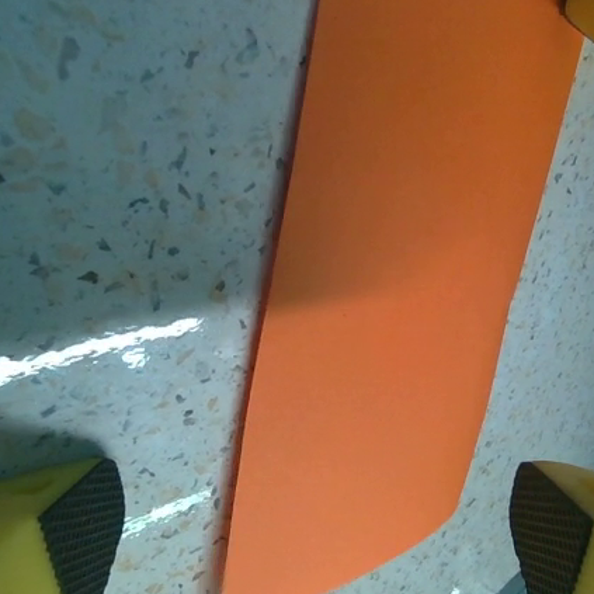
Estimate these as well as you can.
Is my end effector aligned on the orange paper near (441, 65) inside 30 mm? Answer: no
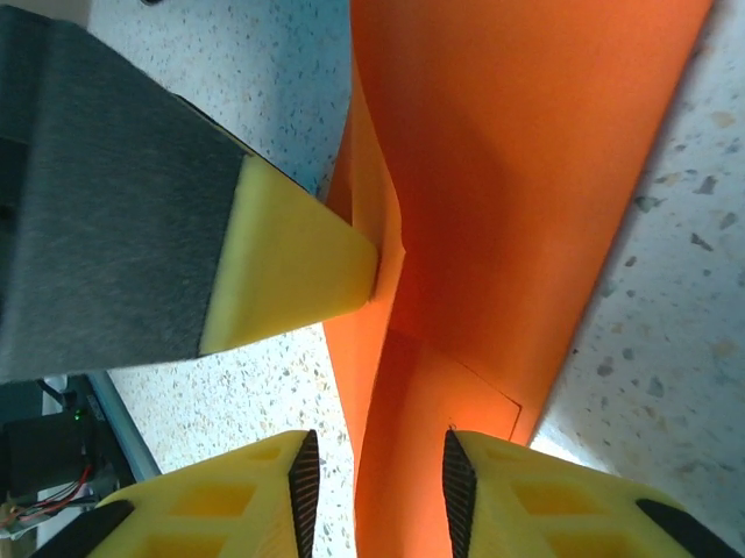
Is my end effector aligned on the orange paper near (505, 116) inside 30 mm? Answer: no
